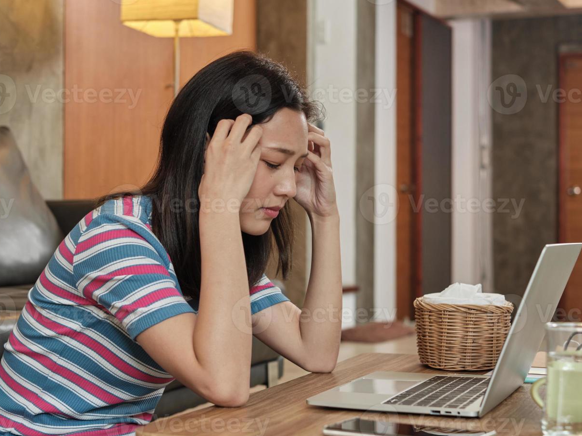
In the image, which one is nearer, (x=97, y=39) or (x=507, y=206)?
(x=97, y=39)

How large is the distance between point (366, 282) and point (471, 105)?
2.51 metres

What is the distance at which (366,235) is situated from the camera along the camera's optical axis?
5320 millimetres

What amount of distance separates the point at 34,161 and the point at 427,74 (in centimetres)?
404

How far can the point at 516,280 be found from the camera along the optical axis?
7375 millimetres

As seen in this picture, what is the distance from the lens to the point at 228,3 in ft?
11.8

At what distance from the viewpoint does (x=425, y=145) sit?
644 cm

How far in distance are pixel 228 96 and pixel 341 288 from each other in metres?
0.41

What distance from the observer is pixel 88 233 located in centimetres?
105

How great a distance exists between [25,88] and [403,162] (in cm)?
365

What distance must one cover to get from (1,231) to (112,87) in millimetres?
1400

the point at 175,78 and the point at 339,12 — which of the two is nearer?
the point at 175,78

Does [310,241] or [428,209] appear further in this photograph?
[428,209]

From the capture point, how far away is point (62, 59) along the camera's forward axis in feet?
10.8

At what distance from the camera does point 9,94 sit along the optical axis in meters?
3.04

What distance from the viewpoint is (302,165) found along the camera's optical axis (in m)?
1.46

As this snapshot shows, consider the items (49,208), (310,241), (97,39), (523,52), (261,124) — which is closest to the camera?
(261,124)

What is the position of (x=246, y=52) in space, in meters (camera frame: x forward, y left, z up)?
(1.25, 0.07, 0.26)

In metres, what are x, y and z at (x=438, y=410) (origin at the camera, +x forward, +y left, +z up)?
(0.89, -0.17, -0.22)

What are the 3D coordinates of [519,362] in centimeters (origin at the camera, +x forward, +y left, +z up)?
(99, -29, -18)

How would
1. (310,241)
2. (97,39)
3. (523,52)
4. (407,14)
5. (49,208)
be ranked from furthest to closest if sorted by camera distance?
1. (523,52)
2. (407,14)
3. (310,241)
4. (97,39)
5. (49,208)

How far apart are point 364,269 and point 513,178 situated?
2.71 metres

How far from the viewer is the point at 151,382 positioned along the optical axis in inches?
44.9
